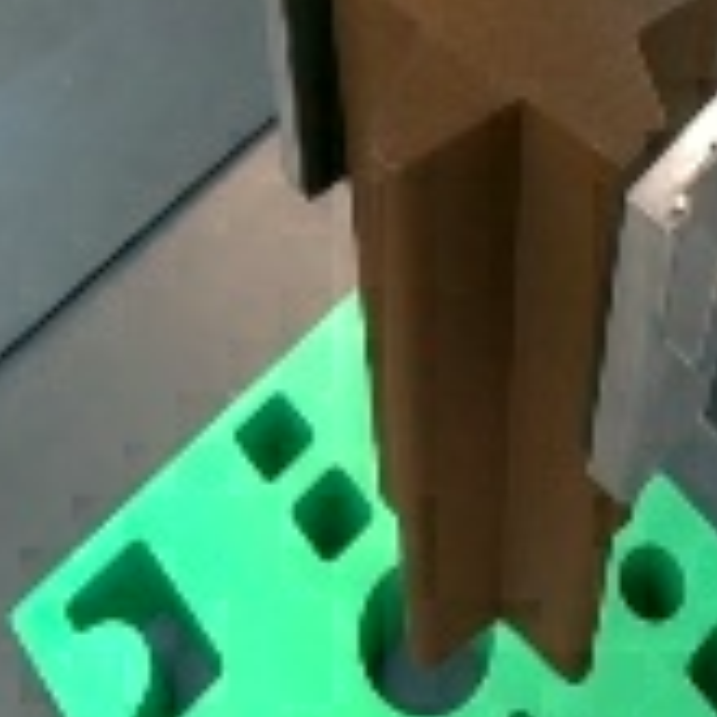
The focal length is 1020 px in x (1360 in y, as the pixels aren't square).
[request] How far away from the viewer does the ridged reddish-brown star peg at (511, 283) sit?
(1) 6.2 cm (2) 13.2 cm (3) 28.2 cm
[reply] (2)
[request] How far away from the viewer does point (439, 277) sit?
(1) 8.9 cm (2) 12.5 cm
[reply] (2)
[request] How far away from the viewer does point (16, 557) sit?
(1) 14.6 cm (2) 47.2 cm (3) 26.3 cm
[reply] (2)
[request] How far away from the viewer does point (407, 439) sit?
(1) 29.7 cm (2) 14.0 cm (3) 6.6 cm (4) 63.0 cm
[reply] (2)
[request] How far away from the viewer does point (244, 413) sit?
(1) 21.9 cm (2) 44.2 cm
[reply] (2)
[request] How far away from the viewer does point (303, 159) sit?
(1) 14.9 cm (2) 25.3 cm (3) 43.1 cm
[reply] (1)
[request] The ridged reddish-brown star peg at (511, 283) and point (544, 237): distance? Give it in cm.
[reply] 0.9 cm
[request] farther from camera: point (518, 466) or point (544, 237)?
(1) point (544, 237) (2) point (518, 466)
[reply] (2)
